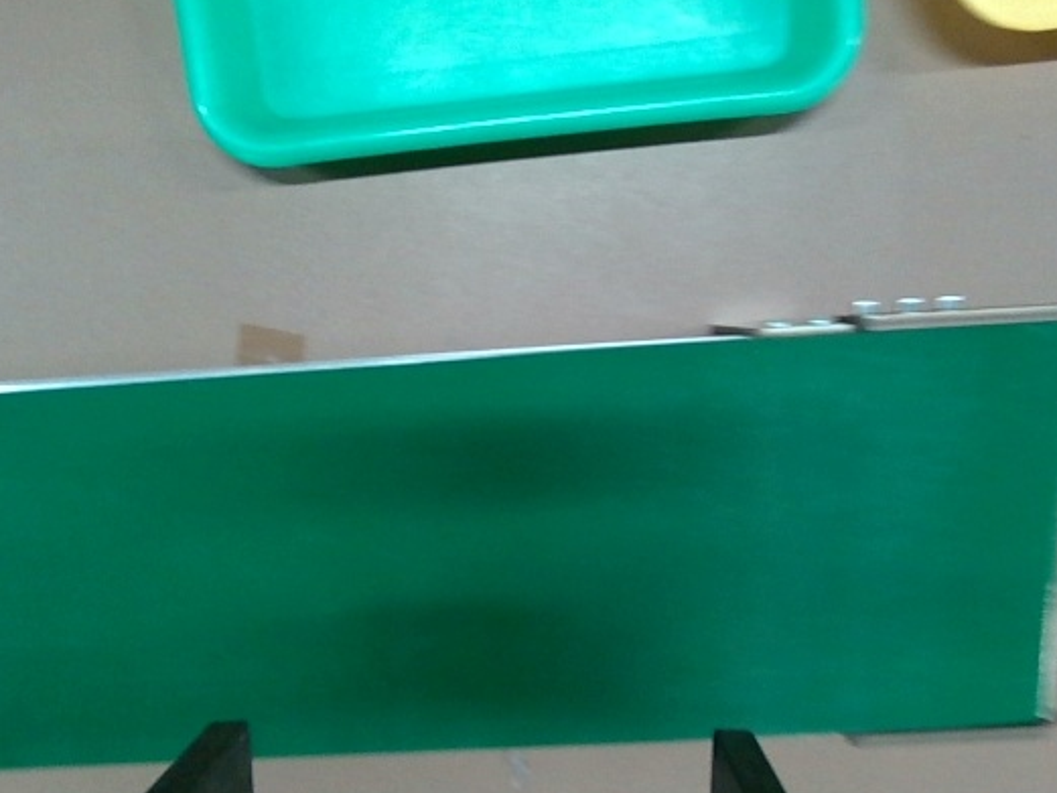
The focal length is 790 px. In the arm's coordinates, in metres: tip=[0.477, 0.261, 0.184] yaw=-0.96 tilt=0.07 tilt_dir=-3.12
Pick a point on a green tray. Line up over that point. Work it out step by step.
Green tray: pixel (313, 63)
Spot straight below the gripper: (520, 568)
Error right in the picture ≈ -0.083 m
Error up in the picture ≈ 0.192 m
Picture right, in the arm's axes = (cos(yaw), sin(yaw)) = (cos(-0.96), sin(-0.96)) = (0.574, -0.819)
Picture up, in the arm's axes = (-sin(yaw), cos(yaw)) = (0.819, 0.574)
Move = error right × picture right + error up × picture up = -0.083 × (0.574, -0.819) + 0.192 × (0.819, 0.574) = (0.110, 0.178) m
Target = tip + move = (0.477, 0.261) + (0.110, 0.178) = (0.587, 0.439) m
Length of the move = √(0.110² + 0.178²) = 0.209 m
Lined up already (within 0.02 m)? 0.209 ≥ 0.02, so no
